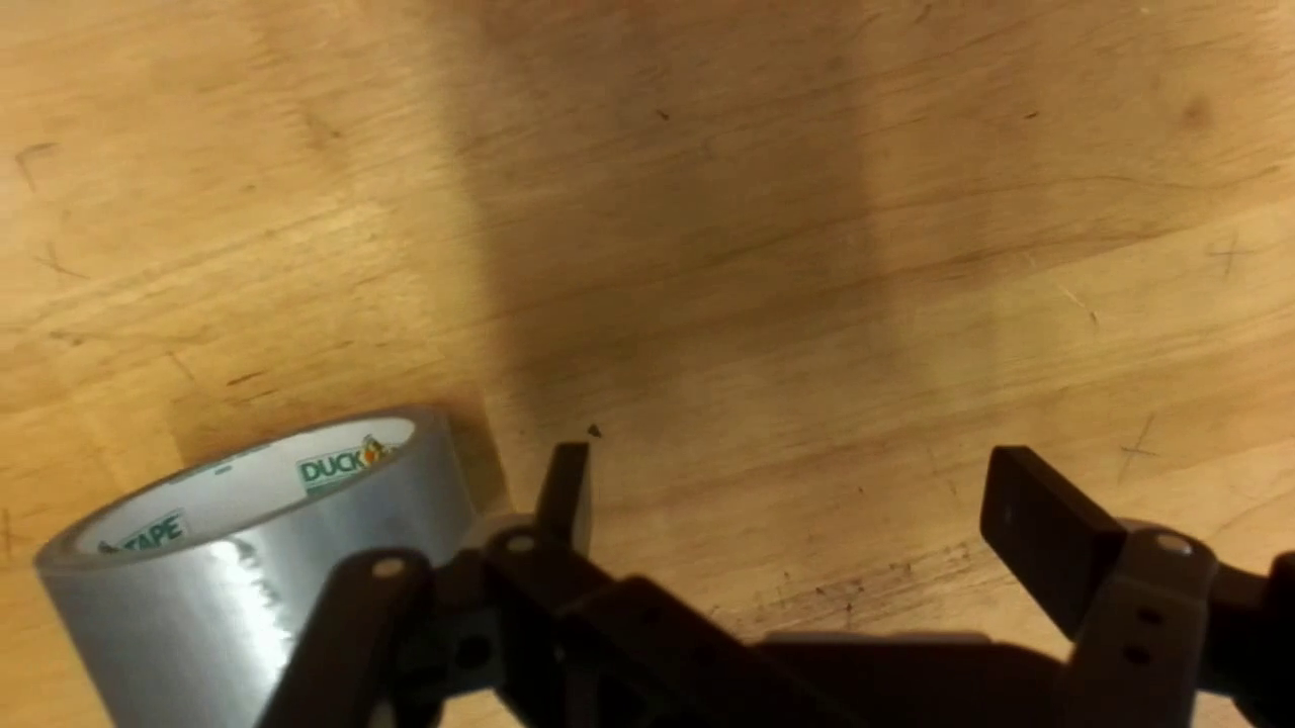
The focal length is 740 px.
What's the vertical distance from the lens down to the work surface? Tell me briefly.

The camera is 220 mm above the work surface.

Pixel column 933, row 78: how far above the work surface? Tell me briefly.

Measured up from the work surface, pixel column 933, row 78 is at 0 mm.

